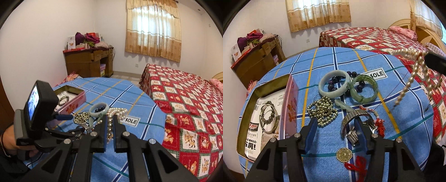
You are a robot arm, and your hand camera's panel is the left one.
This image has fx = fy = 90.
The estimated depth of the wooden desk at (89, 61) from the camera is 49.1 inches.
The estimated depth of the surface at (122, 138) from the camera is 2.8 inches.
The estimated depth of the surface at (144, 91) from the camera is 40.9 inches.
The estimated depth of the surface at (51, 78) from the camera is 46.1 inches.
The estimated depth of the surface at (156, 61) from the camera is 72.8 inches.
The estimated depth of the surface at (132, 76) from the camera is 90.6 inches.
